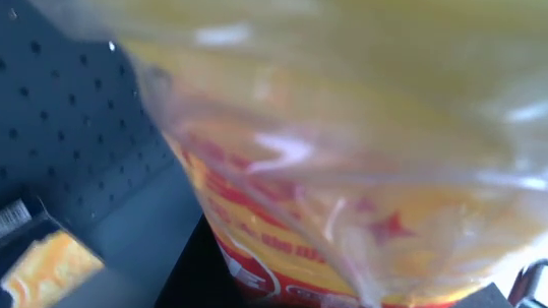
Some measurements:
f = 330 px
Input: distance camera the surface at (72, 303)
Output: ~0.313 metres.
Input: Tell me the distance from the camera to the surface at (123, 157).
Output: ~0.356 metres.
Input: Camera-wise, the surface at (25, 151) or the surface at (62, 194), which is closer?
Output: The surface at (25, 151).
